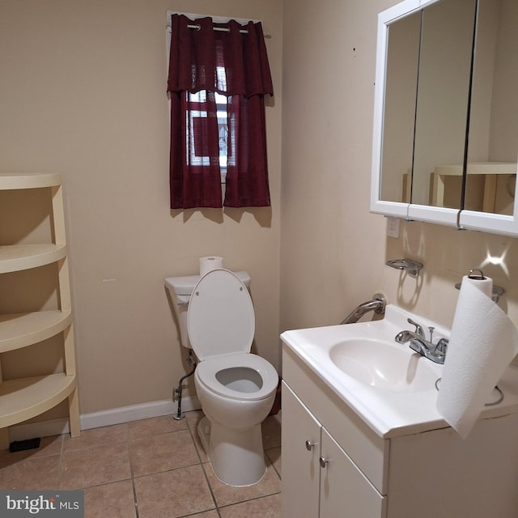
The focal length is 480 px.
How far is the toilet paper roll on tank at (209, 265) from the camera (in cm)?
253.9
